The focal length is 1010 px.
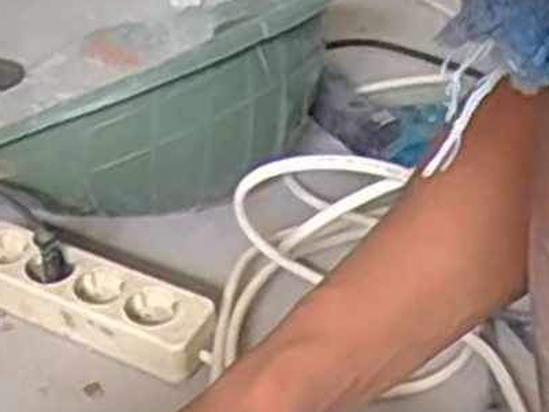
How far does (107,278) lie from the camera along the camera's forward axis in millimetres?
749

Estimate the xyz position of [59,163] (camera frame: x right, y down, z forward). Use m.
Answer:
(-0.163, -0.033, 0.756)

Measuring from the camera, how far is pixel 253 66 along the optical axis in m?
0.787

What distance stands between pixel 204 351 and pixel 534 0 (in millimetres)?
520

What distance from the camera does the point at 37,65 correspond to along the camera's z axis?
109.7cm

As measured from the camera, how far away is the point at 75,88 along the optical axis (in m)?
1.081

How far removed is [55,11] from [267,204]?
48.4cm

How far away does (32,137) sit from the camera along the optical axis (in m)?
0.731

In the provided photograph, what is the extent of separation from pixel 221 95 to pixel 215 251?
0.136 metres

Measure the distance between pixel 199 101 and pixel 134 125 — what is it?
52mm

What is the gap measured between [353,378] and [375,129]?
51.9 centimetres

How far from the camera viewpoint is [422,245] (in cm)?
41.5

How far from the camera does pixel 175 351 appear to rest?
701 millimetres

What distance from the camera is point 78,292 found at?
0.740 metres

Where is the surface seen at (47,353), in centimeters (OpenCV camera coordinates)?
(-16.9, 11.0, 73.2)

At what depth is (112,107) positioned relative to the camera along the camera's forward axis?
0.738m

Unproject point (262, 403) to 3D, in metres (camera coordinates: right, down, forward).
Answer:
(-0.005, 0.073, 0.371)

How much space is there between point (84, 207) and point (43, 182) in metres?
0.055
